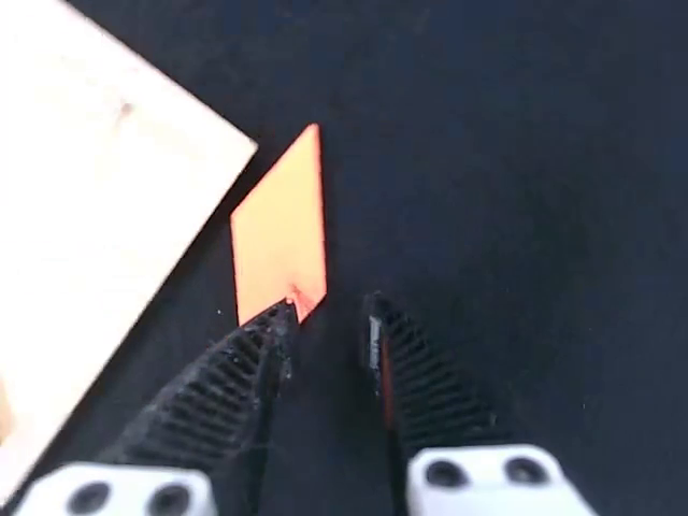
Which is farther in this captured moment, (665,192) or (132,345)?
(665,192)

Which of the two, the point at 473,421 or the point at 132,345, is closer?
the point at 473,421

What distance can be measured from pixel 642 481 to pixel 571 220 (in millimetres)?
109

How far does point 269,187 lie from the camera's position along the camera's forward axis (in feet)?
0.463

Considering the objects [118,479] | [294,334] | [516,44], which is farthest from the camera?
[516,44]

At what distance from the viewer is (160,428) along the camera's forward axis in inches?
3.41

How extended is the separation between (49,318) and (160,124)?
6.1cm

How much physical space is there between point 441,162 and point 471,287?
0.043m

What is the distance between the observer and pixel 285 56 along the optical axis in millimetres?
143

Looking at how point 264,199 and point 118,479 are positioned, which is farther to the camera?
point 264,199

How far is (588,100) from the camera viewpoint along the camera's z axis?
0.165 m

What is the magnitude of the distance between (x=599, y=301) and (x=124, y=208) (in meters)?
0.160

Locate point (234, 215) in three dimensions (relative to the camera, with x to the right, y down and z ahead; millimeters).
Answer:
(-30, -10, 141)

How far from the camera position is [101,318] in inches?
5.40

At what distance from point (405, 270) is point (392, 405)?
0.069 m

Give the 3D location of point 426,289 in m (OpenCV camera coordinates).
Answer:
(0.029, 0.013, 0.159)

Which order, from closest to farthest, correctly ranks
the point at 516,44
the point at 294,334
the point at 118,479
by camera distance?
1. the point at 118,479
2. the point at 294,334
3. the point at 516,44

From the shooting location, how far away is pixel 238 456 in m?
0.083

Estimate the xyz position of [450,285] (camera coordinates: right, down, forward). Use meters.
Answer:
(0.037, 0.012, 0.161)

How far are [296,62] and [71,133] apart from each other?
6.5 cm

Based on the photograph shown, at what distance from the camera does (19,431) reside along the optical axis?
13.5cm

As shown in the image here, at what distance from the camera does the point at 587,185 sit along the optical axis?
168 millimetres

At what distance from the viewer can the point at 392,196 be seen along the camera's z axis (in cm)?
15.4
